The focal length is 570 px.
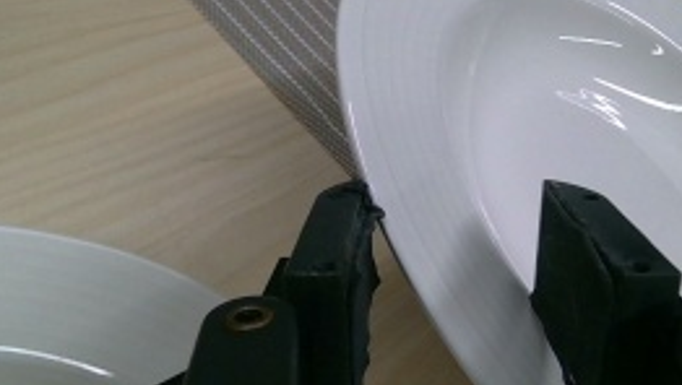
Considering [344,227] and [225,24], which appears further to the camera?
[225,24]

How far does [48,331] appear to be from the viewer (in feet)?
0.444

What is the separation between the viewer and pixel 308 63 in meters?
0.288

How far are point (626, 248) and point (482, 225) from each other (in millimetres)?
40

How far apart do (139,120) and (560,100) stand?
160 mm

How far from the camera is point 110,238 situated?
0.201 m

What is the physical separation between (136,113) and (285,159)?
6.1 centimetres

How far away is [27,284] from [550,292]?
114mm

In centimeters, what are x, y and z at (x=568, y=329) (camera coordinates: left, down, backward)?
(-3.6, 2.2, -8.6)

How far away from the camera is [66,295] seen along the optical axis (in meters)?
0.139

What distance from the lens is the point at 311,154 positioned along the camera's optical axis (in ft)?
0.839

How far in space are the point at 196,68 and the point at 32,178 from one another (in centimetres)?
8.5

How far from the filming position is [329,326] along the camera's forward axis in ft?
0.249

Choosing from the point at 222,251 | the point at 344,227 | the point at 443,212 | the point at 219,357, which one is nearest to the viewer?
the point at 219,357

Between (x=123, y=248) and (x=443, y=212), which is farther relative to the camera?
(x=123, y=248)

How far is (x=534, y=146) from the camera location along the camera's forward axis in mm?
168

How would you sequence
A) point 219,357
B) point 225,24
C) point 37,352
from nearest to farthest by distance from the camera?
point 219,357 < point 37,352 < point 225,24

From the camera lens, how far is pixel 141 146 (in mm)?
227

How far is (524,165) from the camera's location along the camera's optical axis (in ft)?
0.533

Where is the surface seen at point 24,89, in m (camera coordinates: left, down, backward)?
(0.115, -0.038, -0.223)

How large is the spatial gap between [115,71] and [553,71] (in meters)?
0.173

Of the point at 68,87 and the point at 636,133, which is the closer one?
the point at 636,133

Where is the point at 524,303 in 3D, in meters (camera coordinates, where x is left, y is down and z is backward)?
(-0.036, 0.022, -0.107)
